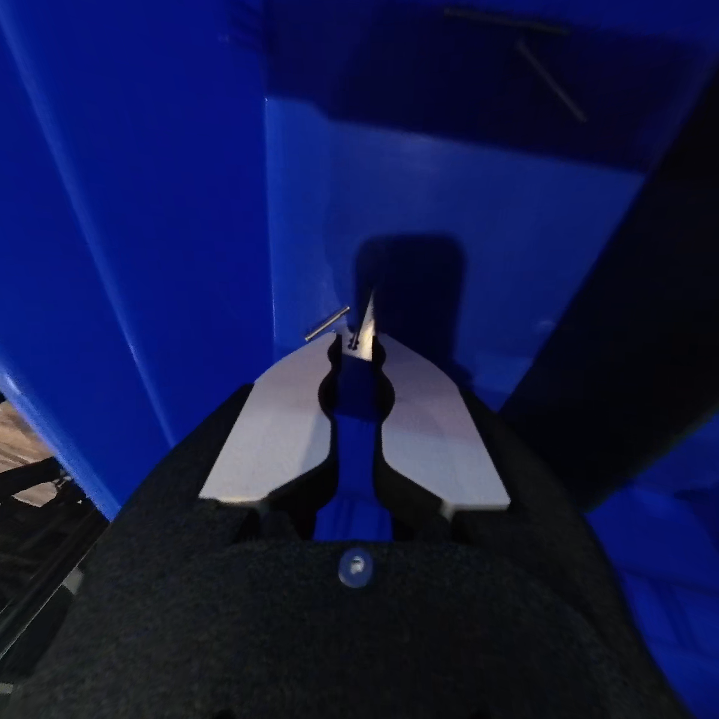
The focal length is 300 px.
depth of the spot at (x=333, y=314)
6.1 in
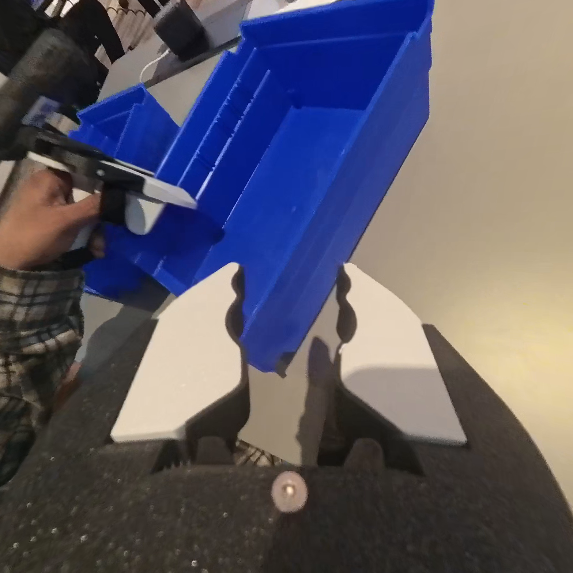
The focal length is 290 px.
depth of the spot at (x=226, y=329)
3.5 in
